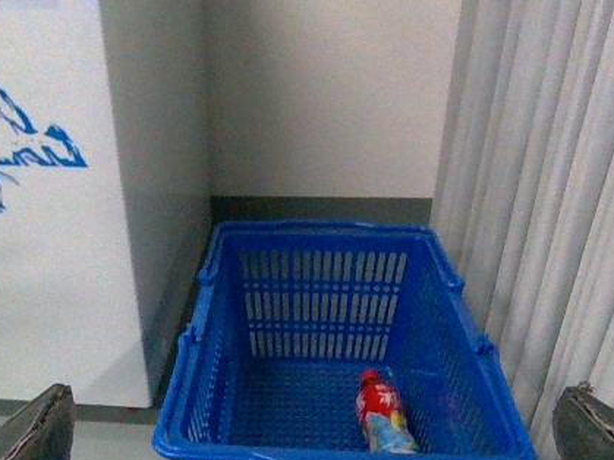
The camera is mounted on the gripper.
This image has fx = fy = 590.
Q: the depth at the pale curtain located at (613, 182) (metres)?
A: around 0.55 m
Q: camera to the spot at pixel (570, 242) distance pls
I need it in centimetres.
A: around 62 cm
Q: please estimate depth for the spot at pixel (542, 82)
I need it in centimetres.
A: around 69 cm
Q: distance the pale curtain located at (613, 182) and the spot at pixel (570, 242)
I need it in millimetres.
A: around 88 mm
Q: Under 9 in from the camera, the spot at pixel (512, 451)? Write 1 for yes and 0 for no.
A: 0
